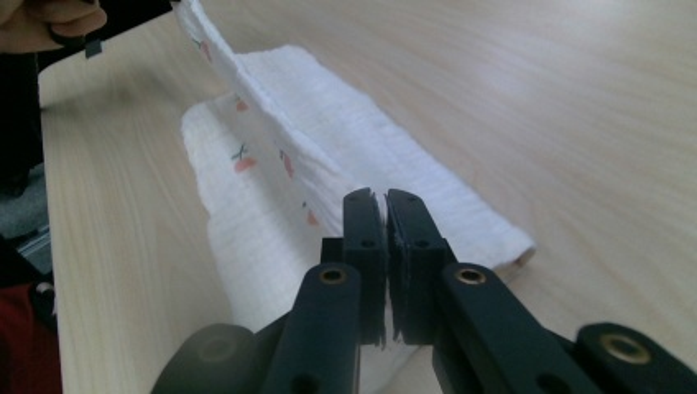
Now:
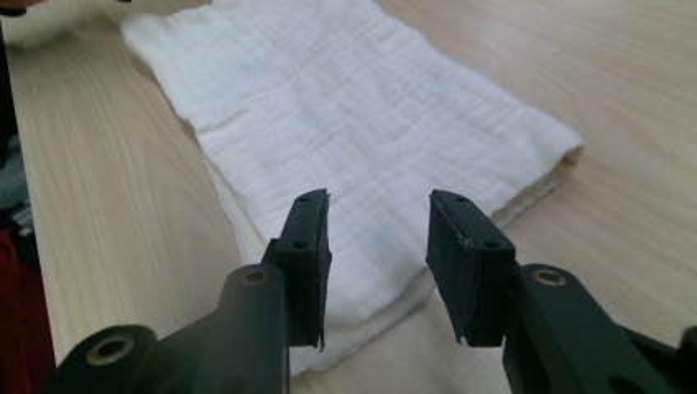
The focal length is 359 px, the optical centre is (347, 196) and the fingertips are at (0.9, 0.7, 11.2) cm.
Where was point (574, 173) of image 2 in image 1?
[525, 278]
